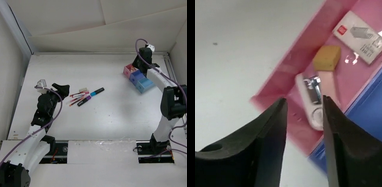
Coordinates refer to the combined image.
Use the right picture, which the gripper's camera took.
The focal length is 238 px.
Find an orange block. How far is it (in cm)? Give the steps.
Pixel: (327, 58)
Endpoints: (314, 57), (339, 58)
Span in pixels = √((339 - 314)² + (58 - 57)²) = 25 px
Actual span ≈ 2.7 cm
Distance = focal length · actual span / span in pixels = 238 · 2.7 / 25 = 25.7 cm
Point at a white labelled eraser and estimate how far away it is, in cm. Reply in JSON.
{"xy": [361, 37], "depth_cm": 24.0}
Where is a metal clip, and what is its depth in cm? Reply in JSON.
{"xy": [312, 99], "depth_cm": 24.7}
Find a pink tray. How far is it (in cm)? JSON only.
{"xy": [300, 54], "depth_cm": 23.2}
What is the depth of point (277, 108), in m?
0.121
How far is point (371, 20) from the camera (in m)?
0.252
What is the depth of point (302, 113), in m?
0.262
